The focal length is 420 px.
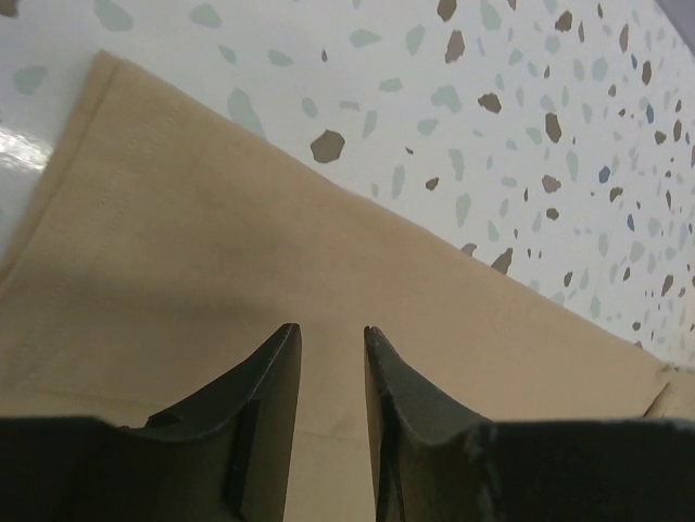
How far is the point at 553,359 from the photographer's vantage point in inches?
12.12

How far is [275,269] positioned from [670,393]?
39.5cm

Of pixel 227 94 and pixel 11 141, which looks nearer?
pixel 11 141

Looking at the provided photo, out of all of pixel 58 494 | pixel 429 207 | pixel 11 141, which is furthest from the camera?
pixel 429 207

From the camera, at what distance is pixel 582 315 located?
323 mm

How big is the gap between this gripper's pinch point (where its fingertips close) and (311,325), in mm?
60

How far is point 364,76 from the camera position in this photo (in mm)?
210

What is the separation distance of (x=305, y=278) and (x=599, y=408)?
286mm

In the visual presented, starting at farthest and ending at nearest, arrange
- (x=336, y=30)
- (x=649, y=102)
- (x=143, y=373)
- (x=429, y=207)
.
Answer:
1. (x=649, y=102)
2. (x=429, y=207)
3. (x=336, y=30)
4. (x=143, y=373)

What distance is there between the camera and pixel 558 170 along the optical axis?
0.961ft

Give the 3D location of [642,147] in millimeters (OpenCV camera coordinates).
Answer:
(238, -97, 346)

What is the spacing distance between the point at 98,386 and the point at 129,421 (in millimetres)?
19

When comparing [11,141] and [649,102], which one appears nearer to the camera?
[11,141]

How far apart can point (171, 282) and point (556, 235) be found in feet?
0.830

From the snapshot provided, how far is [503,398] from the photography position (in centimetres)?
28.3

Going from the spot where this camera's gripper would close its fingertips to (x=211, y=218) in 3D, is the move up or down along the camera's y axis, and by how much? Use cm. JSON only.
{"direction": "up", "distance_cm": 4.4}

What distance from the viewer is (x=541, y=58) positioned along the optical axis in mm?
274

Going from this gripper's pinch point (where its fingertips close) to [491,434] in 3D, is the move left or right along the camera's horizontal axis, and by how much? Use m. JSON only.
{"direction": "right", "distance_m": 0.019}

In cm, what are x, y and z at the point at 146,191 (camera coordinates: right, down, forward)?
(-8.2, -2.9, 16.5)

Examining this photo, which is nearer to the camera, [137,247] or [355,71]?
[137,247]

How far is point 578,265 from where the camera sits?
314 millimetres

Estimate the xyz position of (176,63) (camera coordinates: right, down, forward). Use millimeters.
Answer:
(-71, -80, 167)

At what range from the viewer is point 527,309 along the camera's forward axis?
288 mm

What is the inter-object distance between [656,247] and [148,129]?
407 mm

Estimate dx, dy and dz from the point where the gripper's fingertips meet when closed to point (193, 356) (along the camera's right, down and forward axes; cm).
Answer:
(-6.0, 1.5, 3.2)

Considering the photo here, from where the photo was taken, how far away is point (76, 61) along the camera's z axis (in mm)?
151

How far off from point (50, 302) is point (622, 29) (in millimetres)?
404
